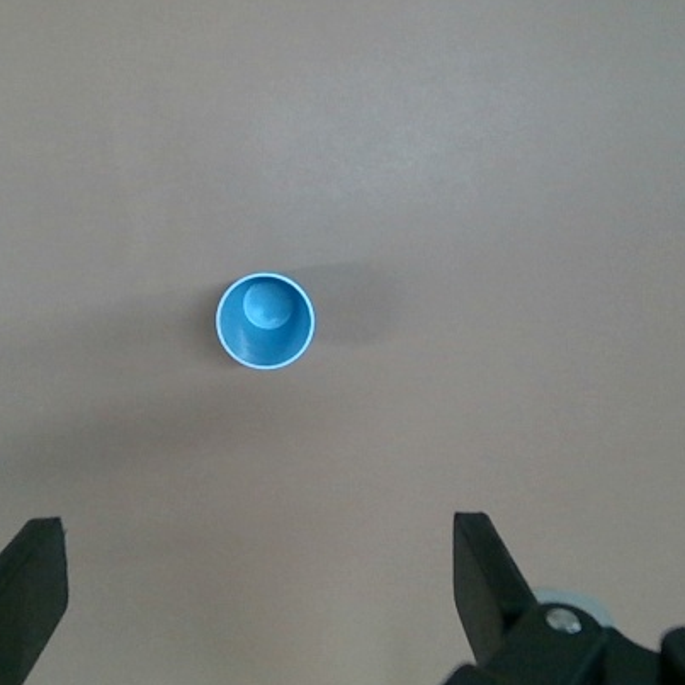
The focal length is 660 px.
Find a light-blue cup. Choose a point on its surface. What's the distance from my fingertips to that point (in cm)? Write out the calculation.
Where the fingertips would meet: at (260, 525), depth ≈ 16.4 cm
Light-blue cup: at (262, 313), depth ≈ 62.4 cm
Forward = object depth - fingertip depth = 62.4 - 16.4 = 46.0 cm
Right of the fingertips ≈ -2.8 cm
Down from the fingertips ≈ -3.4 cm
Total distance = sqrt(forward^2 + right^2 + down^2) = sqrt(46.0^2 + (-2.8)^2 + (-3.4)^2) = 46.2 cm
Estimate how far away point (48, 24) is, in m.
0.59
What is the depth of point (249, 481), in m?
0.65
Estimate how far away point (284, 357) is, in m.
0.59
